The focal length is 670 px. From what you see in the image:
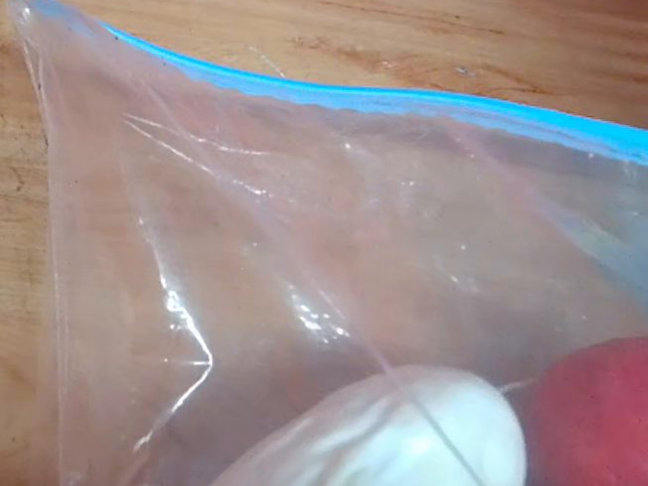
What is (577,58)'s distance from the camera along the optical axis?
0.408 meters

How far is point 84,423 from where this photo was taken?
0.621ft

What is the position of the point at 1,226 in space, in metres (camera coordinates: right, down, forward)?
(-0.113, -0.006, 0.216)

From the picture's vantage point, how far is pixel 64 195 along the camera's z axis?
0.769 ft

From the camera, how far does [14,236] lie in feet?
0.709

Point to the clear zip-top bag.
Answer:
(329, 232)

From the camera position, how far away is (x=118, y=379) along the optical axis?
0.663 feet

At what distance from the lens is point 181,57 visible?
0.304 metres

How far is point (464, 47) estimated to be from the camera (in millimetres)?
384

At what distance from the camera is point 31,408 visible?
0.607ft

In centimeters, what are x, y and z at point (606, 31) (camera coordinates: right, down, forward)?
(14.5, -11.1, 43.7)
